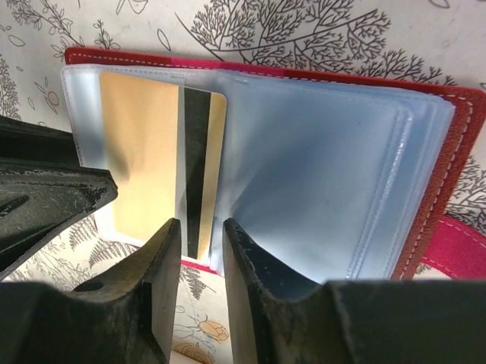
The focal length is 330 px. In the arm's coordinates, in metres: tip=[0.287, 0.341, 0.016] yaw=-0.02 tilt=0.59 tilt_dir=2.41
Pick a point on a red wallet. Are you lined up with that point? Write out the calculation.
Red wallet: pixel (470, 100)
Going straight down, the gripper lands at: (204, 221)
Offset right in the image ≈ 0.082 m
Offset up in the image ≈ 0.065 m
Image right, in the arm's axes = (cos(yaw), sin(yaw)) = (cos(-0.02), sin(-0.02)) = (1.000, -0.020)
Image up, in the arm's axes = (-sin(yaw), cos(yaw)) = (0.020, 1.000)
Move = offset right · image right + offset up · image up = 0.082 · (1.000, -0.020) + 0.065 · (0.020, 1.000) = (0.083, 0.063) m
New position = tip + move = (0.287, 0.341) + (0.083, 0.063) = (0.370, 0.404) m
Length of the move = √(0.083² + 0.063²) = 0.104 m
Lined up (within 0.02 m)? 0.104 ≥ 0.02, so no
